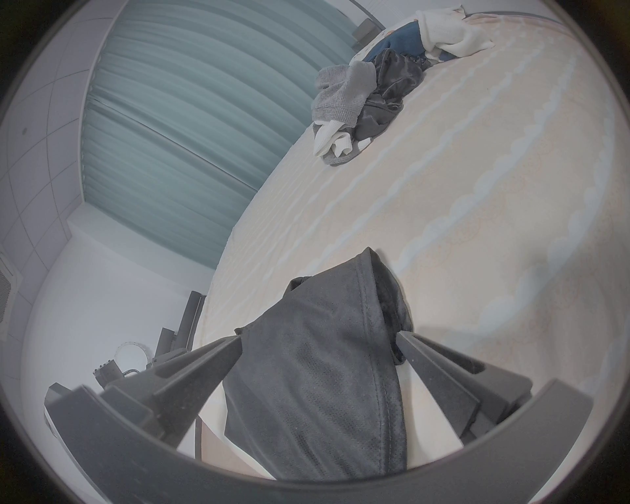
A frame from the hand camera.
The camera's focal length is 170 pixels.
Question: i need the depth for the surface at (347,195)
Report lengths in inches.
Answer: Roughly 9.5 in.

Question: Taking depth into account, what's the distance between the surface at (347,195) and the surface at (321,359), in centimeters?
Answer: I'd say 21.2 cm.

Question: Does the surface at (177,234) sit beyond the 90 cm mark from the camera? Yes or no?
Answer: yes

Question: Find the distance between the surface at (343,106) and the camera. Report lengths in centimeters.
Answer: It's about 21.5 cm away.

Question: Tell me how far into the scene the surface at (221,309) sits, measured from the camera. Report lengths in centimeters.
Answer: 56.4 cm from the camera.

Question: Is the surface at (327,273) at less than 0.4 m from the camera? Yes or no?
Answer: yes

